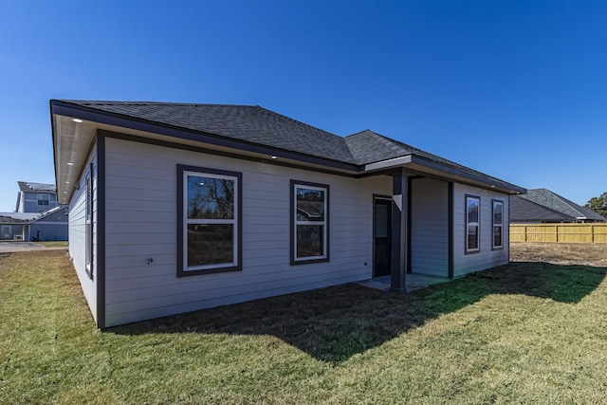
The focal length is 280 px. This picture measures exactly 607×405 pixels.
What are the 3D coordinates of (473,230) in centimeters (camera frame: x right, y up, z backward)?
(496, -80, -816)

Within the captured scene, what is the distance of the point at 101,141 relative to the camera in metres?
3.58

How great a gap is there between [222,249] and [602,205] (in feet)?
194

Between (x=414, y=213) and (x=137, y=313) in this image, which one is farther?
(x=414, y=213)

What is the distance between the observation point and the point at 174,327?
11.8ft

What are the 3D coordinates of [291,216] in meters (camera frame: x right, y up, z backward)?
(-0.23, -0.28, -5.48)

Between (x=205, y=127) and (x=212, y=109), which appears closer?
(x=205, y=127)

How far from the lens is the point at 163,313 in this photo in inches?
158

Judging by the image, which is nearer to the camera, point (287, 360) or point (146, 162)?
point (287, 360)

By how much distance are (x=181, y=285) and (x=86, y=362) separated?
1527 mm

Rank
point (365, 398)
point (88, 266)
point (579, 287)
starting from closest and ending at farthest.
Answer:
point (365, 398), point (88, 266), point (579, 287)

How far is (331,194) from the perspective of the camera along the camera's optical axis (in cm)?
613

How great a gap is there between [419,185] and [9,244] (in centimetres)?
3008

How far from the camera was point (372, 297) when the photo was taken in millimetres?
5230

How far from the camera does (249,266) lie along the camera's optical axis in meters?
4.87

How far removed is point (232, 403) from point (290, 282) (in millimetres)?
3388

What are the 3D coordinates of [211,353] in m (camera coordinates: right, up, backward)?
(-0.95, -1.56, -2.90)

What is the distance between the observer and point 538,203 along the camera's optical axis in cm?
2811

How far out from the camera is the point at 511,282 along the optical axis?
22.0 feet

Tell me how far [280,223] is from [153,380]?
3.26 meters

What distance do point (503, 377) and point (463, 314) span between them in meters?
1.94

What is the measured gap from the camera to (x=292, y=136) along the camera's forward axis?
6422 millimetres

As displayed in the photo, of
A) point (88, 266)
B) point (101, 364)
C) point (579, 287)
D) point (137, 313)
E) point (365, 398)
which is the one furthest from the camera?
point (579, 287)
